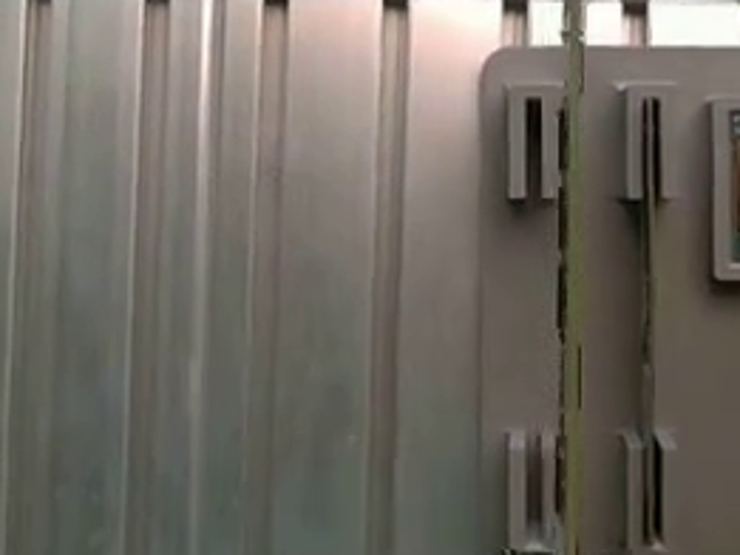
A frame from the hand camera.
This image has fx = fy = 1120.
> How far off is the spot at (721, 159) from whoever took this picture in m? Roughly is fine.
Depth: 0.34 m.
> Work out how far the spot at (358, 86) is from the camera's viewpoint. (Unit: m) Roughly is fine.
0.37 m.
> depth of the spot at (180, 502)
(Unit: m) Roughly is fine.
Roughly 0.39 m from the viewpoint.
